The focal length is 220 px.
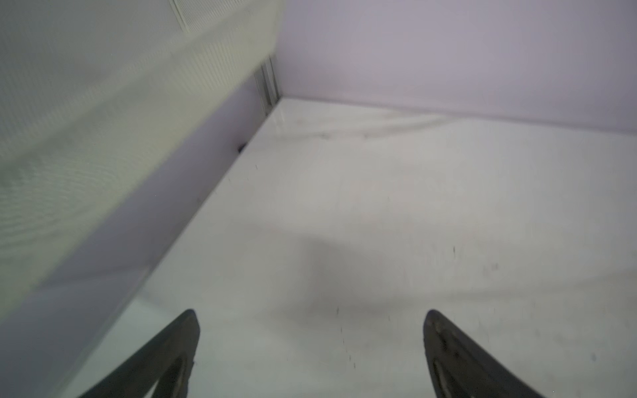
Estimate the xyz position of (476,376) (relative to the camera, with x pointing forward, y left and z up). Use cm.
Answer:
(6.6, -4.8, -5.0)

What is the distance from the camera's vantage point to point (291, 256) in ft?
0.771

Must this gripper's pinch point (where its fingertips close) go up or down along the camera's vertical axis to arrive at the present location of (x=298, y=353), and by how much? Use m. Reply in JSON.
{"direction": "down", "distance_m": 0.071}

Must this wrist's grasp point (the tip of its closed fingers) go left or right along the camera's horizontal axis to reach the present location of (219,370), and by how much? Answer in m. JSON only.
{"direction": "left", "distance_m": 0.078}

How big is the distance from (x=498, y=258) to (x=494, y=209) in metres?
0.054

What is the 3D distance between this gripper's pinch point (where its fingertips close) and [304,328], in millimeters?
116

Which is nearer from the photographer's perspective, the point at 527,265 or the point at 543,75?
the point at 527,265

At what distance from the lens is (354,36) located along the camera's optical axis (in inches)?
13.71

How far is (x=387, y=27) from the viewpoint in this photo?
0.326 metres

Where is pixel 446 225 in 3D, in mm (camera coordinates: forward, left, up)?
(233, -138, -28)

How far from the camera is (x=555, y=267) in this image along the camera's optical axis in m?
0.197

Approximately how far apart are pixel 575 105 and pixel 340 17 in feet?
1.160

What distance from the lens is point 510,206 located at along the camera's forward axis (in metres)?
0.236

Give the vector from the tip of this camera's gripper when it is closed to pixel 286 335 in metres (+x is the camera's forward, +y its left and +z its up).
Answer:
(0.099, 0.023, -0.062)

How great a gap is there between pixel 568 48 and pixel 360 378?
422mm

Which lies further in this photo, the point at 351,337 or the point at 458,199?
the point at 458,199

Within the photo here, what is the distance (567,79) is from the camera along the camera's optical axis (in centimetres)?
29.6

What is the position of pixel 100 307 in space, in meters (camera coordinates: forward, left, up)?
(0.222, 0.213, -0.104)

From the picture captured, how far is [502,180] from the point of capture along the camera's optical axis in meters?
0.256

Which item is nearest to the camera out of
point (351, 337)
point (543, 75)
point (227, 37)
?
point (227, 37)

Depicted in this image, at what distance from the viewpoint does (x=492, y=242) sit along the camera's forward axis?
0.217 m

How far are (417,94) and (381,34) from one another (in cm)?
10.6

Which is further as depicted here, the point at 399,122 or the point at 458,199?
the point at 399,122

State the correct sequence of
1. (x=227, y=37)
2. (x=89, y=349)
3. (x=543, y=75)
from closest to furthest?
(x=227, y=37), (x=89, y=349), (x=543, y=75)

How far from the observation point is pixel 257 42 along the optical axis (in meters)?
0.187

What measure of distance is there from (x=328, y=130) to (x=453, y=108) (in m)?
0.193

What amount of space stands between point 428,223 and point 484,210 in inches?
2.42
